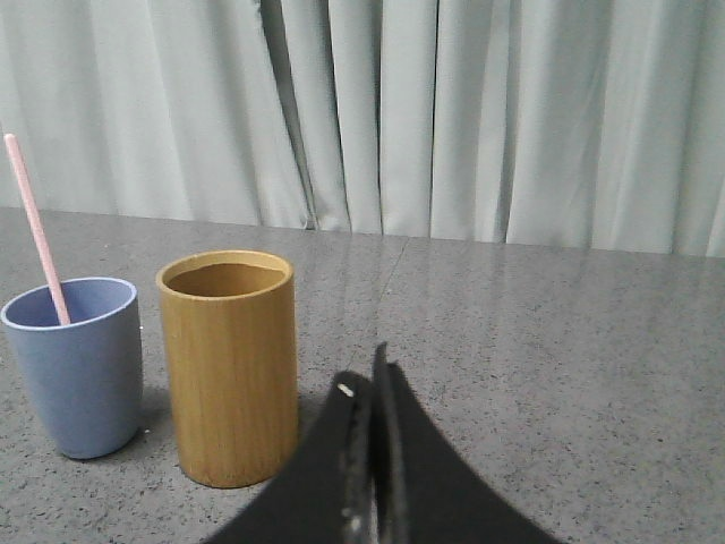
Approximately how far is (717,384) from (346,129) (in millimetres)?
536

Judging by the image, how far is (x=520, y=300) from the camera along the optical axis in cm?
61.2

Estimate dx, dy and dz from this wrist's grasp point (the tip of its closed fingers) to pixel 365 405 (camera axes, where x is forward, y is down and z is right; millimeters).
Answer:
(-20, -7, -2)

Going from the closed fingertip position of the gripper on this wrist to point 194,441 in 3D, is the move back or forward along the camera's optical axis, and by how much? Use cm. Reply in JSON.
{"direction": "forward", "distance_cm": 23.0}

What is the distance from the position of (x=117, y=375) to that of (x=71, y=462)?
7.0cm

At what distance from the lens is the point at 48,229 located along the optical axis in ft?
2.797

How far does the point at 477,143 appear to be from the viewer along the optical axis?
768 mm

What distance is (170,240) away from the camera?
802mm

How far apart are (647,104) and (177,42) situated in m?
0.628

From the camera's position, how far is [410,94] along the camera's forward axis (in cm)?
75.2

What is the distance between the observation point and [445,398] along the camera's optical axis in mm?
441

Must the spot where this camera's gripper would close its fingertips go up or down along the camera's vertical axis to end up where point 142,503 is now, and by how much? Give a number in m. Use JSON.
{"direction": "down", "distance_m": 0.116}

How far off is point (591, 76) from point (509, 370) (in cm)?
43.3

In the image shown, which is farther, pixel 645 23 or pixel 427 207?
pixel 427 207

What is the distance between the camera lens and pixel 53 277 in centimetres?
38.6

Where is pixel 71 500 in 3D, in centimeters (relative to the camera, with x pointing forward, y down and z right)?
(34.3, 14.7, -17.5)

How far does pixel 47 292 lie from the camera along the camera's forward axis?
0.389 meters

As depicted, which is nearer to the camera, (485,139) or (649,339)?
(649,339)

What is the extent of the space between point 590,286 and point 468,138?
0.834ft

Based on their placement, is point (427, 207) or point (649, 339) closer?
point (649, 339)

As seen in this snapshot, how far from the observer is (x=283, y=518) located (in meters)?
0.066

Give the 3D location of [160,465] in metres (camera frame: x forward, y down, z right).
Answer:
(0.371, 0.136, -0.131)

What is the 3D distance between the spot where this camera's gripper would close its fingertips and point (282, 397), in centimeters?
24.6

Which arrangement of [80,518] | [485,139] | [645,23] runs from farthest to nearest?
[485,139] → [645,23] → [80,518]

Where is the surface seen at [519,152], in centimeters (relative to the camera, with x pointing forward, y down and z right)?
(75.4, -14.3, 21.6)

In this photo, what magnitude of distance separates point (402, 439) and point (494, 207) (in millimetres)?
731

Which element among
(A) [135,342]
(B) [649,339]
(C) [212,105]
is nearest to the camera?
(A) [135,342]
